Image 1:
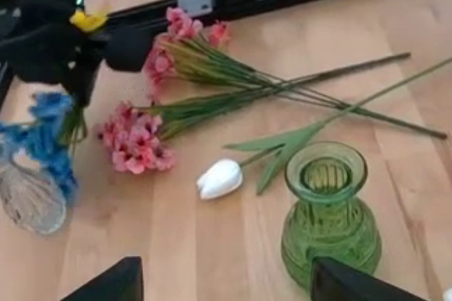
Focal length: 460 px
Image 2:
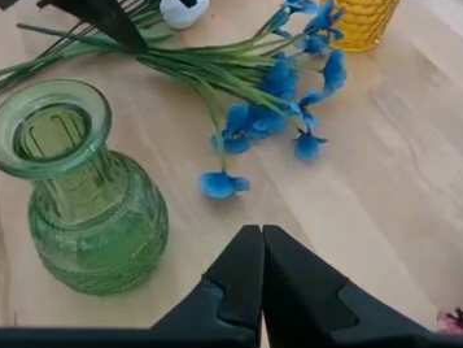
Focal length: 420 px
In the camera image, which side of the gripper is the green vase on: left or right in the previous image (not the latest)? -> right
